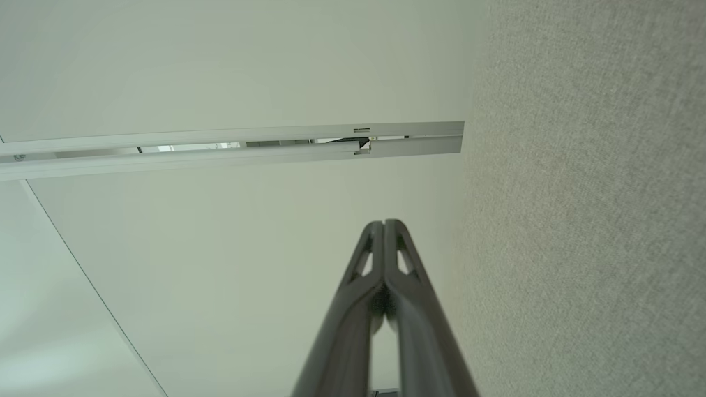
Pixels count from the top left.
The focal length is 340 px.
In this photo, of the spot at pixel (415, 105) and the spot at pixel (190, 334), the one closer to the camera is the spot at pixel (415, 105).
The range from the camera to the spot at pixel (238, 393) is 51.3 inches.
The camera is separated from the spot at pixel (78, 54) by 26.3 inches.
